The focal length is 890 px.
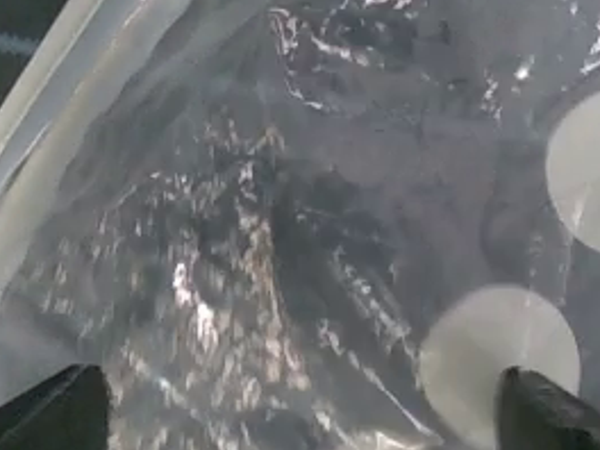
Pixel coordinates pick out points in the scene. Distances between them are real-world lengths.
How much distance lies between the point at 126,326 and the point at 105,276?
0.01 m

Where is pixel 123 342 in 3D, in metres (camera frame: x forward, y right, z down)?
(0.175, -0.035, 0.023)

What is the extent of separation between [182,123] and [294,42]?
2.6 centimetres

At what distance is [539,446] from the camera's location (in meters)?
0.12

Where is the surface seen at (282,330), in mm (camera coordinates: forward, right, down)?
(172, -3, 21)

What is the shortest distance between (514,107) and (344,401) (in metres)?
0.06

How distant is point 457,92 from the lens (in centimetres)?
16.3

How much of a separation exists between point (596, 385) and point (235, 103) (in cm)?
8.7

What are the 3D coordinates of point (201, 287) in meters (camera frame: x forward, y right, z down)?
(0.172, -0.019, 0.012)

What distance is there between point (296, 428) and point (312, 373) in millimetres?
12

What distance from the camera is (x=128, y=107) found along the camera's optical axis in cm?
16.9

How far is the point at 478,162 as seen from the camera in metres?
0.16

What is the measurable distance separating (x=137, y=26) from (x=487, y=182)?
0.07m

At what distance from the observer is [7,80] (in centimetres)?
17.0

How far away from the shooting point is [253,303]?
17.1cm

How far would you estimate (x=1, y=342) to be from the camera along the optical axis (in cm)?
17.7

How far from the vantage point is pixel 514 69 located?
0.16m

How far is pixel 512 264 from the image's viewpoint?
0.545 feet
